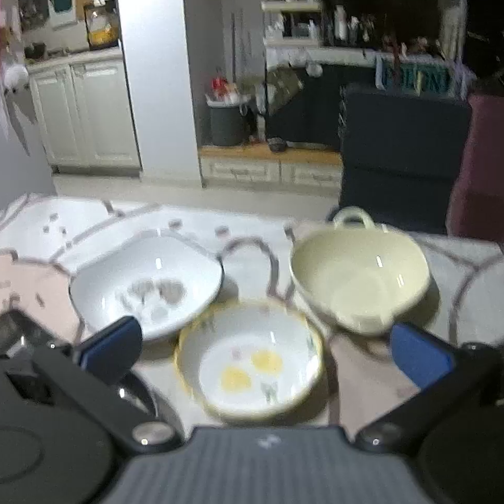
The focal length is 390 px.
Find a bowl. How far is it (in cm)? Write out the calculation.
Position in the image: (248, 360)
Endpoints: (174, 363), (322, 358)
Span in the image = √((322 − 174)² + (363 − 358)²) = 148 px
Physical span ≈ 14.9 cm
Depth = focal length × physical span / span in the image = 390 × 14.9 / 148 = 39.3 cm
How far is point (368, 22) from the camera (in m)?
1.739
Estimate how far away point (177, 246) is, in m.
0.547
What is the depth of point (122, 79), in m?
2.111
